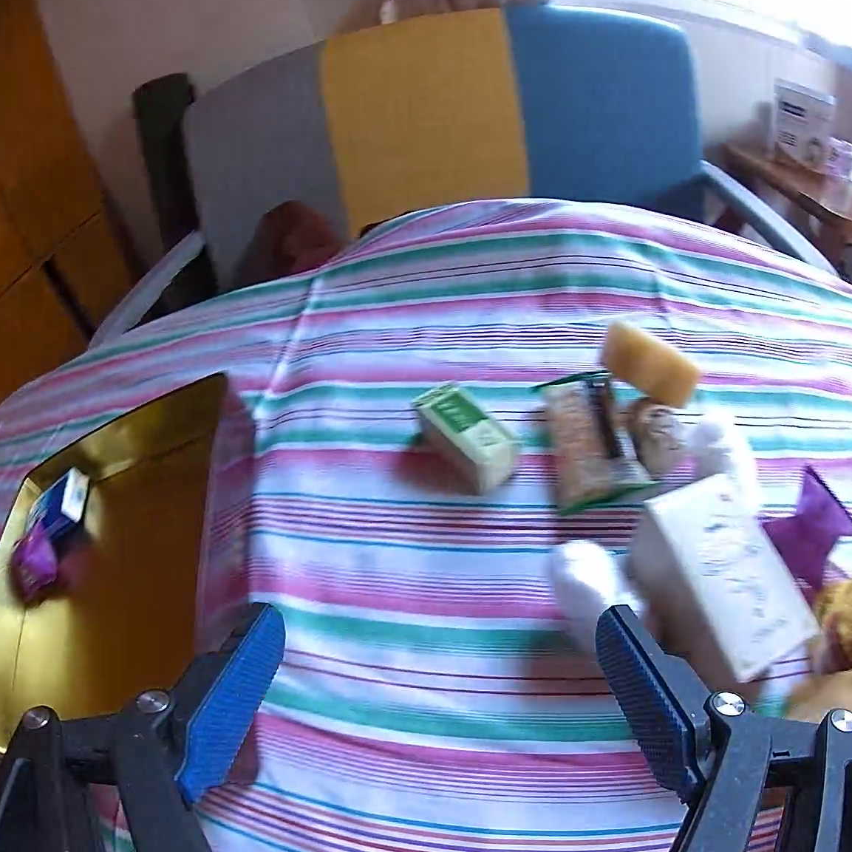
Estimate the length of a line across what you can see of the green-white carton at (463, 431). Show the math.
Real size ≈ 7.7 cm
Edges: (426, 392), (508, 478)
Size in pixels = sqrt((508 - 426)^2 + (478 - 392)^2) = 119 px
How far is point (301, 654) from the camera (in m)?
0.228
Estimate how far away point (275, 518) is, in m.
0.287
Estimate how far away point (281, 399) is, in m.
0.371
